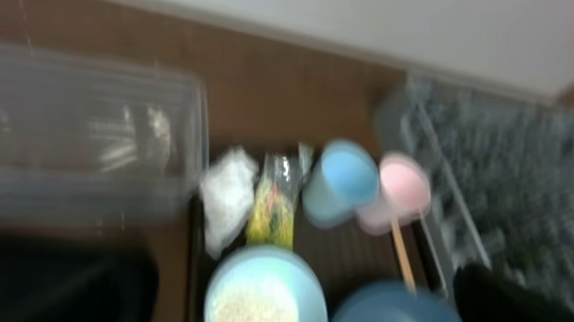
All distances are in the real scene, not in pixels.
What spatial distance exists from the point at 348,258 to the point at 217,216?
0.174 m

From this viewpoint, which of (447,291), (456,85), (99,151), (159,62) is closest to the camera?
(99,151)

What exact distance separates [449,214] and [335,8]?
403 millimetres

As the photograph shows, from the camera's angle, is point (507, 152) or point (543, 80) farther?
point (543, 80)

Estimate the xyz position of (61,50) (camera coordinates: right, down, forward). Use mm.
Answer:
(-290, -142, 447)

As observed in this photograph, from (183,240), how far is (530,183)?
2.087ft

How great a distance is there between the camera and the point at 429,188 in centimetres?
43.3

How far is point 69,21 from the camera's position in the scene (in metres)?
0.475

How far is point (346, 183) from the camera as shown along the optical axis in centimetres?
44.5

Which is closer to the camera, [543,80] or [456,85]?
[456,85]

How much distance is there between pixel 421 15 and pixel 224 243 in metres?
0.559

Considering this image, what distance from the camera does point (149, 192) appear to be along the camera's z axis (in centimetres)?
32.2

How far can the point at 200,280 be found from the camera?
0.362 m

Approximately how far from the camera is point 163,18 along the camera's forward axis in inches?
21.44

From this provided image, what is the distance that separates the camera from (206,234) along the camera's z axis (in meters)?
0.384

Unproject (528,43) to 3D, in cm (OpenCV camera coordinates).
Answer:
(53.5, -26.1, 74.8)

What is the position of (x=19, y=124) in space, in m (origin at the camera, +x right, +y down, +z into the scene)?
(-0.288, -0.039, 0.377)

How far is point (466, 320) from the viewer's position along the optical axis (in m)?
0.091

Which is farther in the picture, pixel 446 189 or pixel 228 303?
pixel 446 189

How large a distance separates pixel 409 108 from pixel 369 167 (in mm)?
155

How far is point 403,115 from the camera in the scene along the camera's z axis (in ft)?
1.742

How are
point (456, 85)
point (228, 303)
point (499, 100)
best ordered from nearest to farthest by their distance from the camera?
point (228, 303) < point (456, 85) < point (499, 100)

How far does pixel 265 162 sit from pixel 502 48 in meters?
0.636
